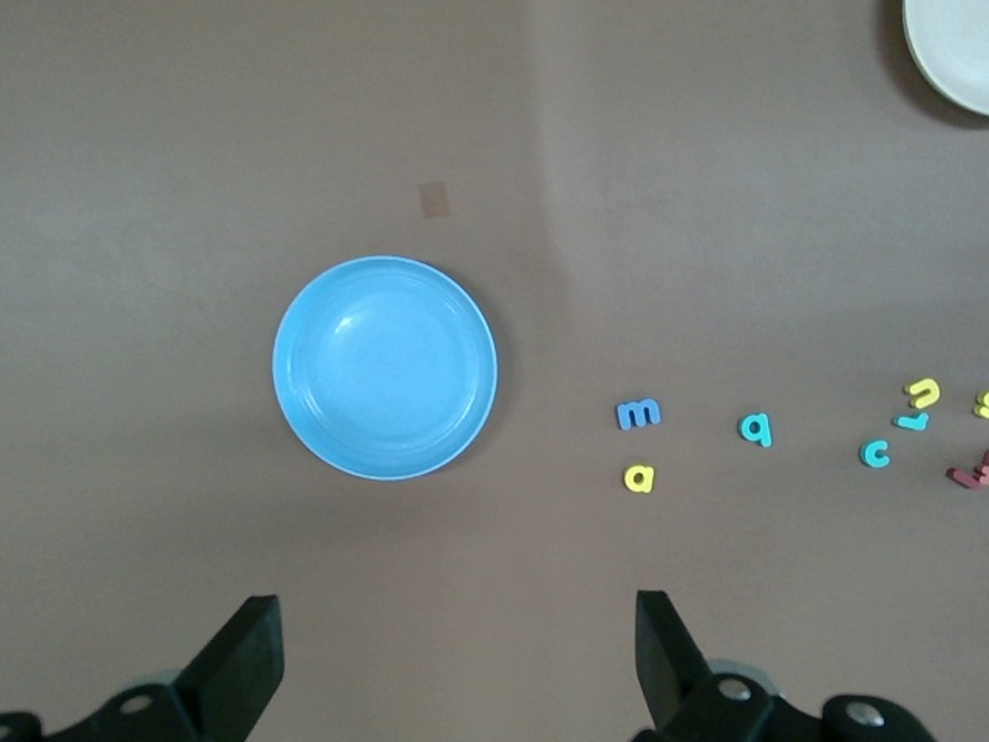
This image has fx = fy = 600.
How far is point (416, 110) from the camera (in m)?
0.519
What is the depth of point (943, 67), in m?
0.493
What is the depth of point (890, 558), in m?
0.562
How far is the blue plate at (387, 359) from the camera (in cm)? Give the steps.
Actual size ≈ 19.8 cm
Edge pixels: (385, 257), (385, 479)
Size in pixels = 479 − 257 = 222 px
Depth = focal length × actual size ÷ size in pixels = 600 × 19.8 ÷ 222 = 53.5 cm
